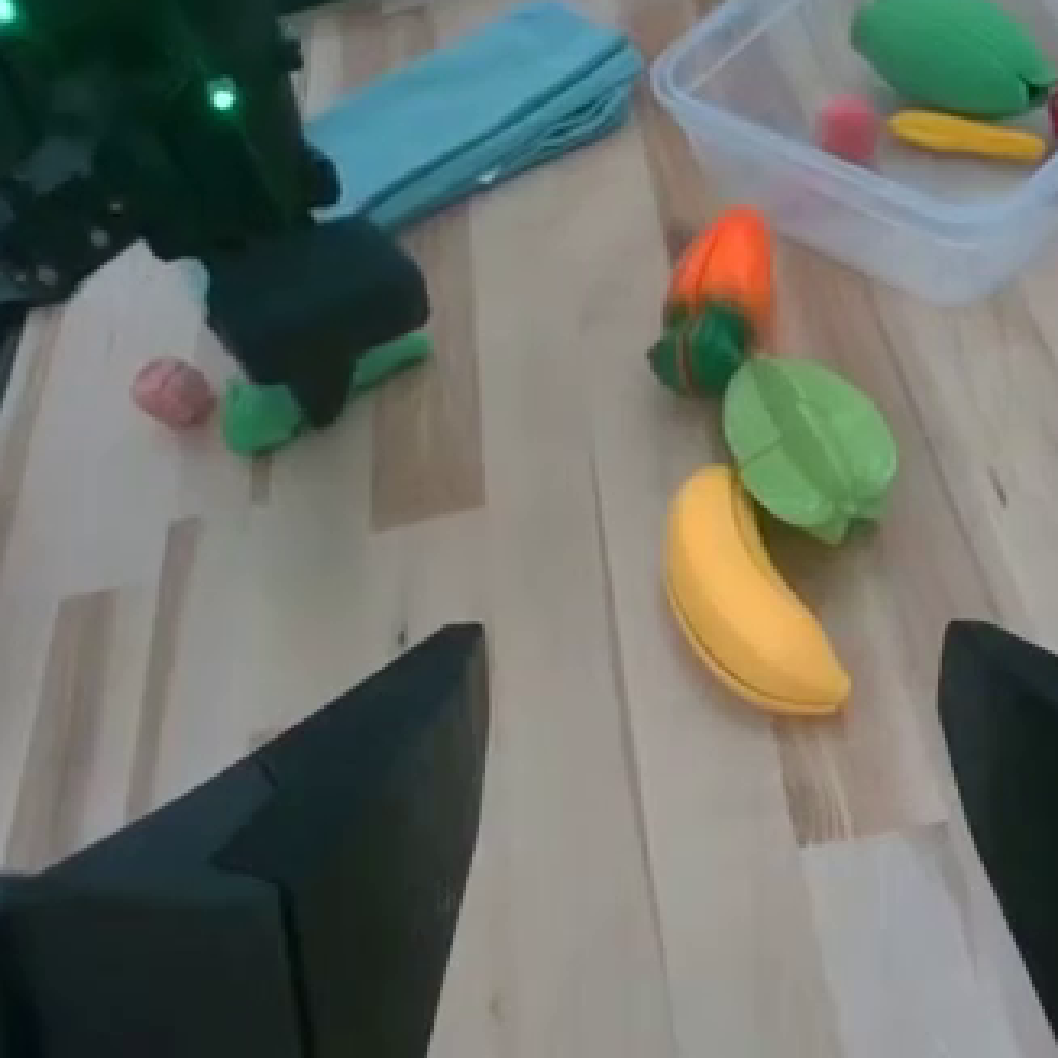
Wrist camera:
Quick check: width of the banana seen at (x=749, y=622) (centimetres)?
3.4 cm

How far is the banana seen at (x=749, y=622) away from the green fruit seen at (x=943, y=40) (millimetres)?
275 mm

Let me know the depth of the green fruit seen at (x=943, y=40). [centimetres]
44.0 cm

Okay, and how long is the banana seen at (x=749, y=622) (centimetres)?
8.2 cm

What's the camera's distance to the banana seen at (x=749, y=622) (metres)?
0.320 m

